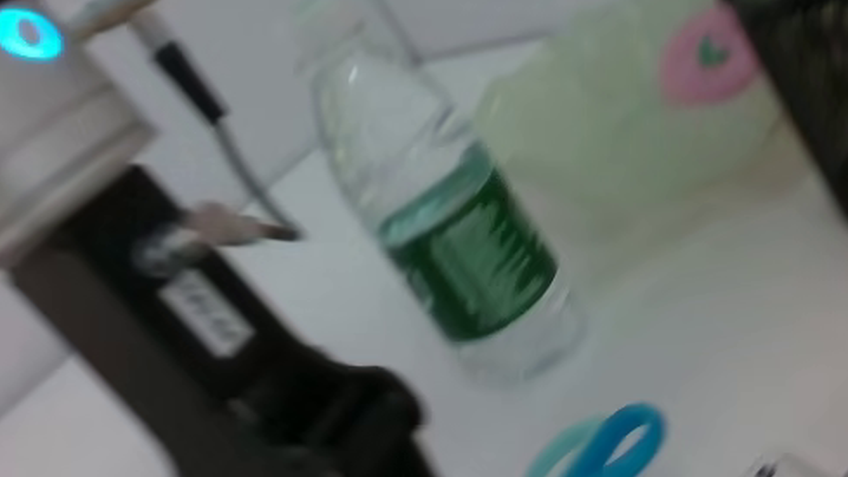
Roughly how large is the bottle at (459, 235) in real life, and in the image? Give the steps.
True size ≈ 17.7 cm
Edges: (300, 9), (550, 365)
Size in pixels = sqrt((550 - 300)^2 + (365 - 9)^2) = 435 px
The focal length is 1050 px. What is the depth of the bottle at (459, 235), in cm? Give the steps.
Depth = focal length * true size / size in pixels = 1050 * 17.7 / 435 = 42.7 cm
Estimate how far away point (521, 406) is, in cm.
42.6
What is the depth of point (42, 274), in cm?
26.9
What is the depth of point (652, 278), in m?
0.45
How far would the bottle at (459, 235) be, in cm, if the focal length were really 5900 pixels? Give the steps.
Depth = focal length * true size / size in pixels = 5900 * 17.7 / 435 = 240.1 cm
